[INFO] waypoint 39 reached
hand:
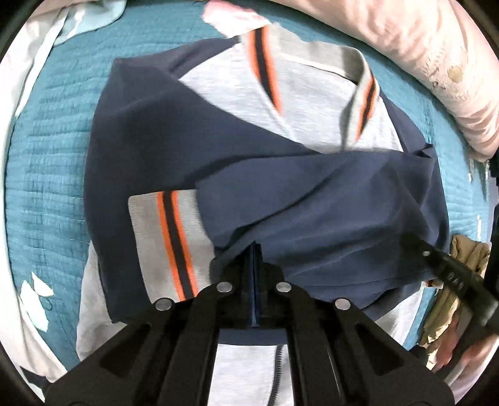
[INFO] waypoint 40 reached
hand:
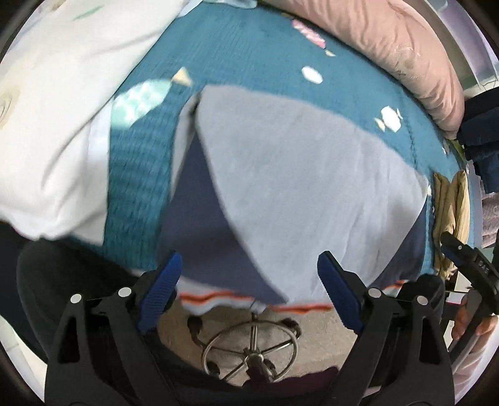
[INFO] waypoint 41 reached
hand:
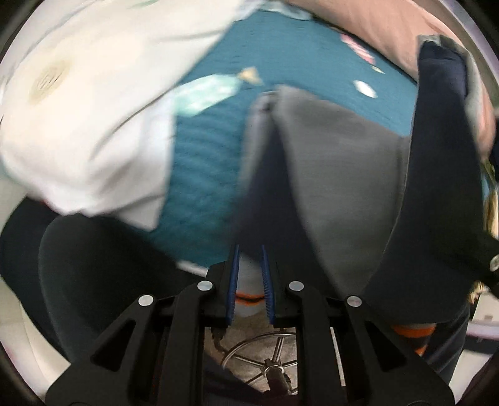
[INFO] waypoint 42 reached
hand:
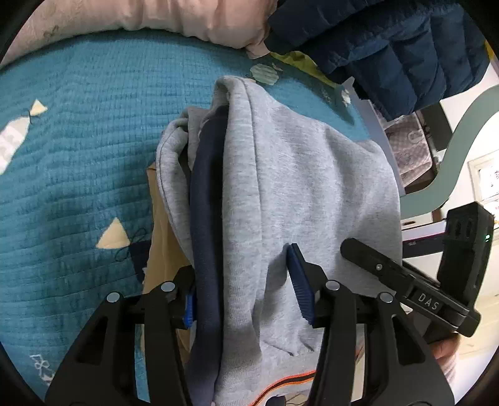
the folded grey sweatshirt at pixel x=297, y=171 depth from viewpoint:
0.12 m.
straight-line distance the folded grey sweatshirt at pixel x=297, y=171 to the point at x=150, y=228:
0.15 m.
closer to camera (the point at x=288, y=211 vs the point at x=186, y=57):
The point at x=288, y=211.
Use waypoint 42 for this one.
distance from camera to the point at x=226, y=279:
0.08 m.
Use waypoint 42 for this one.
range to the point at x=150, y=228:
0.17 m.
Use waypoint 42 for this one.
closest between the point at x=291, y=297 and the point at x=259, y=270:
The point at x=259, y=270.
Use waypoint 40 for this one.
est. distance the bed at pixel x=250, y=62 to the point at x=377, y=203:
0.27 m.
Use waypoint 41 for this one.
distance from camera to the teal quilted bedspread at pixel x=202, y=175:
0.20 m.
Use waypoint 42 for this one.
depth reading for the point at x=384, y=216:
0.14 m.
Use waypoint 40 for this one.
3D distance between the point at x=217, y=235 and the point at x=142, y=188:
0.09 m.
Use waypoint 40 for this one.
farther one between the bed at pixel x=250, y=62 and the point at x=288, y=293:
The bed at pixel x=250, y=62.
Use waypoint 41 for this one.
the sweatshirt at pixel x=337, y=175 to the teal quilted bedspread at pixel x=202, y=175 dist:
0.14 m.
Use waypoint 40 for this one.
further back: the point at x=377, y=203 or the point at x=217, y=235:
The point at x=377, y=203.
